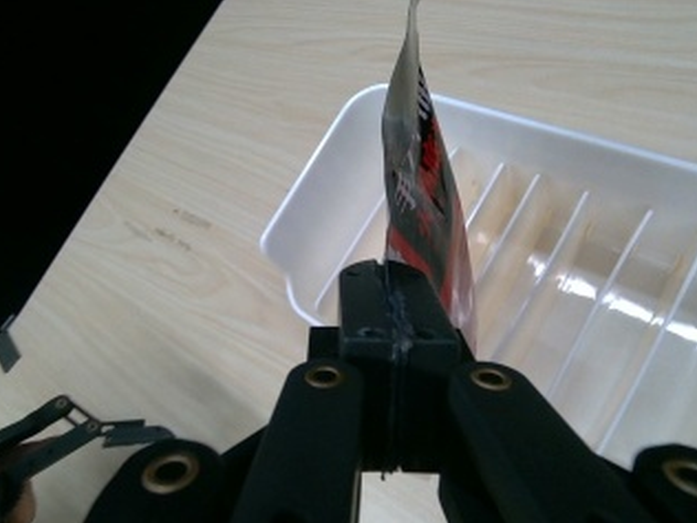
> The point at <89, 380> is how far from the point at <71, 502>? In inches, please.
About 3.7 inches
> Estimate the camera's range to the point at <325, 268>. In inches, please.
About 12.5 inches
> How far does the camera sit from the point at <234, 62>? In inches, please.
About 19.0 inches
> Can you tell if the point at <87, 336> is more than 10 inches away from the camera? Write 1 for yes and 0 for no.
1
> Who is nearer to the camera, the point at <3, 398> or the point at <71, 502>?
The point at <71, 502>
